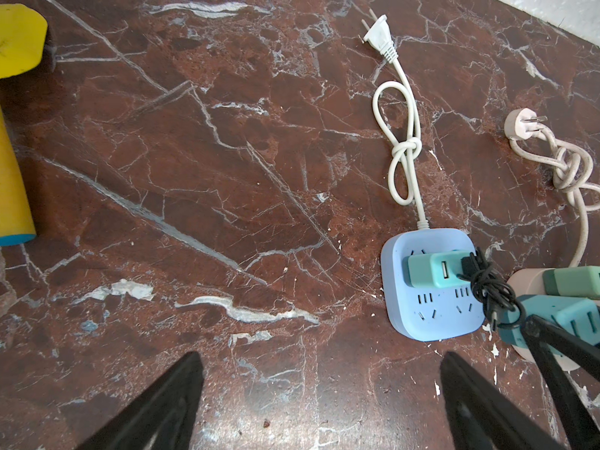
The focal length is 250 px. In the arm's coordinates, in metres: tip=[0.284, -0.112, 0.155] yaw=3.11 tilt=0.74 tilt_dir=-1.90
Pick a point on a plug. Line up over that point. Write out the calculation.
Plug: at (378, 36)
Spot straight below the gripper: (279, 321)
Gap right in the image: about 0.104 m
Gap up in the image: about 0.300 m
Image right, in the arm's axes = (cos(yaw), sin(yaw)) = (cos(3.11), sin(3.11)) = (-1.000, 0.032)
Image up, in the arm's axes = (-sin(yaw), cos(yaw)) = (-0.032, -1.000)
Move = gap right * image right + gap up * image up = 0.104 * (-1.000, 0.032) + 0.300 * (-0.032, -1.000) = (-0.114, -0.297) m
Goal = tip + move = (0.284, -0.112) + (-0.114, -0.297) = (0.170, -0.409) m
Length of the move = sqrt((-0.114)^2 + (-0.297)^2) = 0.318 m
Lined up before moving (within 0.02 m)? 0.318 >= 0.02, so no
